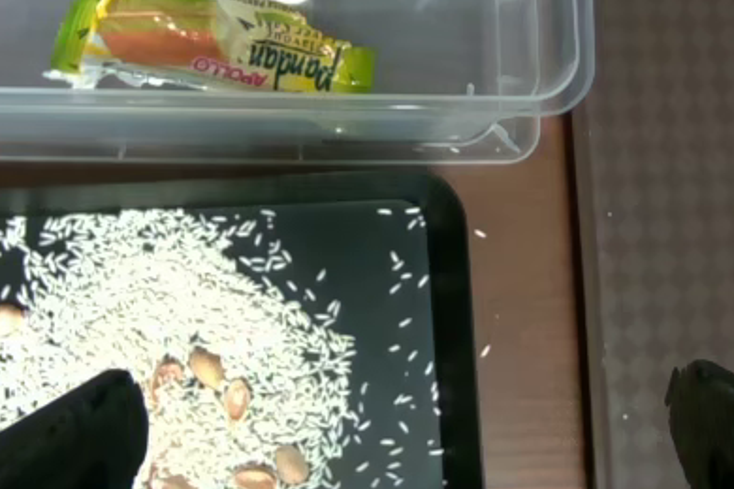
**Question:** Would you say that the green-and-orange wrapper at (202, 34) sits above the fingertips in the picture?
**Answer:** Yes.

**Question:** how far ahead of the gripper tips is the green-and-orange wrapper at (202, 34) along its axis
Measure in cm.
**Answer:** 20.4 centimetres.

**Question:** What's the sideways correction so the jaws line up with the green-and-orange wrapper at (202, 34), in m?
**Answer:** Left 0.089 metres.

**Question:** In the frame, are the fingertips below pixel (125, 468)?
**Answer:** No.

